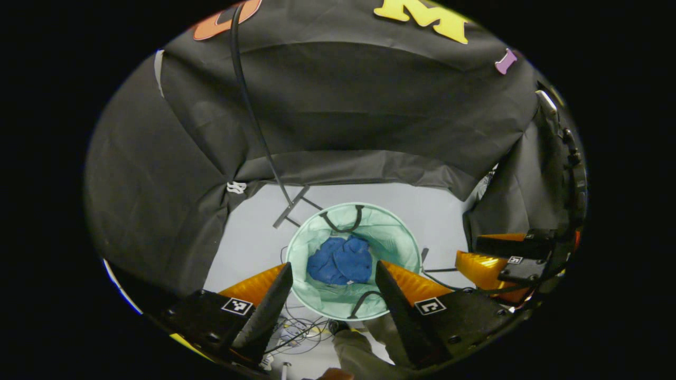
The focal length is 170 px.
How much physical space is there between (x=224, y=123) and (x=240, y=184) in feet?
1.30

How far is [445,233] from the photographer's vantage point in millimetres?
878

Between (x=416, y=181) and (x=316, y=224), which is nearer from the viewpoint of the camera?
(x=316, y=224)

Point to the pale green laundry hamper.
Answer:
(391,231)

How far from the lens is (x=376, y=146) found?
2.365 ft

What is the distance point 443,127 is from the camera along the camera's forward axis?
0.56 m

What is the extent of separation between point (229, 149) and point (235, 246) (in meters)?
0.56

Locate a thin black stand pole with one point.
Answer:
(254, 121)

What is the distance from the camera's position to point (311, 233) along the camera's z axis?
0.49 metres

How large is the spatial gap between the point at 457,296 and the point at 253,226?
2.914 ft

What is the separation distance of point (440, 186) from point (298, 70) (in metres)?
1.04

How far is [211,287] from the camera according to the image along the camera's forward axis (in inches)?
23.29

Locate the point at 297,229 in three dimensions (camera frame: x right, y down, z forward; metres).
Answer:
(-0.195, 0.198, 0.787)

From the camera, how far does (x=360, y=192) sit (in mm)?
944

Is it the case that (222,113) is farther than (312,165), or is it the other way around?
(312,165)

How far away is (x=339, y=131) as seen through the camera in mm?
643

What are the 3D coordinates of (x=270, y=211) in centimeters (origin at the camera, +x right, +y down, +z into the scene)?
(-34.7, 10.9, 82.2)

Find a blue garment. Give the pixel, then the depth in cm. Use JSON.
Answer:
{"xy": [339, 259], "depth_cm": 56.0}

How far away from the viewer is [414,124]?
1.899 feet

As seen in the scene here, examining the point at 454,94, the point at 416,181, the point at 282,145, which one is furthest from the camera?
the point at 416,181
